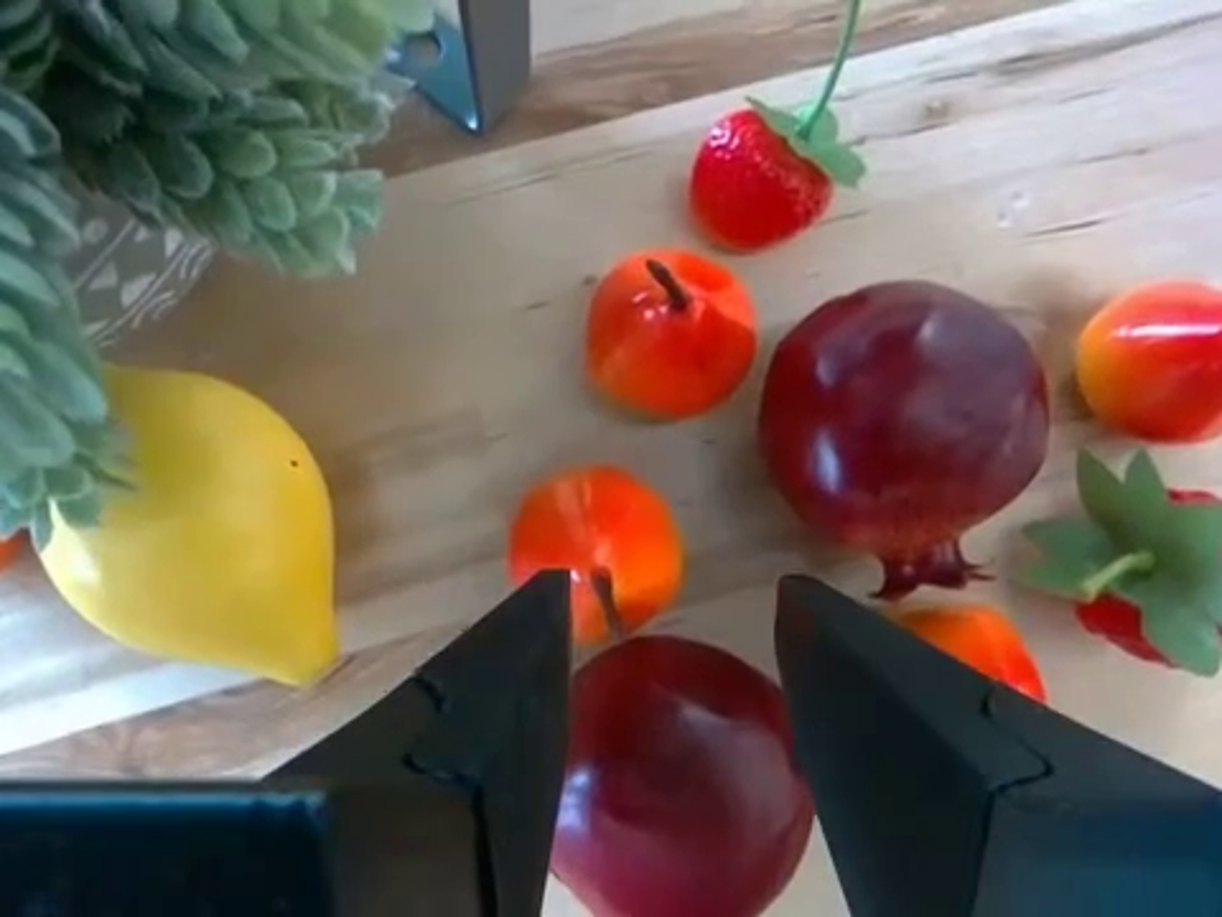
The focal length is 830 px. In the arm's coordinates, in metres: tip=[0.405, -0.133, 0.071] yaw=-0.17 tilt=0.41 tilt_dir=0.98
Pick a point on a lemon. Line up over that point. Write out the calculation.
Lemon: pixel (212, 520)
Spot straight below the gripper: (619, 580)
Offset right in the image ≈ -0.067 m
Offset up in the image ≈ 0.012 m
Image right, in the arm's axes = (cos(yaw), sin(yaw)) = (cos(-0.17), sin(-0.17)) = (0.986, -0.169)
Image up, in the arm's axes = (-sin(yaw), cos(yaw)) = (0.169, 0.986)
Move = offset right × image right + offset up × image up = -0.067 × (0.986, -0.169) + 0.012 × (0.169, 0.986) = (-0.064, 0.023) m
Target = tip + move = (0.405, -0.133) + (-0.064, 0.023) = (0.341, -0.110) m
Distance to move = √((-0.064)² + 0.023²) = 0.068 m
Lined up to begin with (within 0.02 m)? 0.068 ≥ 0.02, so no
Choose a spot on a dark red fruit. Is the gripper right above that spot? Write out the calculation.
Dark red fruit: pixel (683, 762)
Spot straight below the gripper: (619, 580)
Offset right in the image ≈ 0.007 m
Offset up in the image ≈ -0.026 m
Image right, in the arm's axes = (cos(yaw), sin(yaw)) = (cos(-0.17), sin(-0.17)) = (0.986, -0.169)
Image up, in the arm's axes = (-sin(yaw), cos(yaw)) = (0.169, 0.986)
Move = offset right × image right + offset up × image up = 0.007 × (0.986, -0.169) + (-0.026) × (0.169, 0.986) = (0.003, -0.027) m
Target = tip + move = (0.405, -0.133) + (0.003, -0.027) = (0.408, -0.160) m
Distance to move = √(0.003² + (-0.027)²) = 0.027 m
Lined up (within 0.02 m)? 0.027 ≥ 0.02, so no
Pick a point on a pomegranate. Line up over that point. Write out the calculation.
Pomegranate: pixel (905, 406)
Spot straight below the gripper: (619, 580)
Offset right in the image ≈ 0.043 m
Offset up in the image ≈ 0.030 m
Image right, in the arm's axes = (cos(yaw), sin(yaw)) = (cos(-0.17), sin(-0.17)) = (0.986, -0.169)
Image up, in the arm's axes = (-sin(yaw), cos(yaw)) = (0.169, 0.986)
Move = offset right × image right + offset up × image up = 0.043 × (0.986, -0.169) + 0.030 × (0.169, 0.986) = (0.047, 0.022) m
Target = tip + move = (0.405, -0.133) + (0.047, 0.022) = (0.452, -0.111) m
Distance to move = √(0.047² + 0.022²) = 0.052 m
Lined up to begin with (within 0.02 m)? 0.052 ≥ 0.02, so no
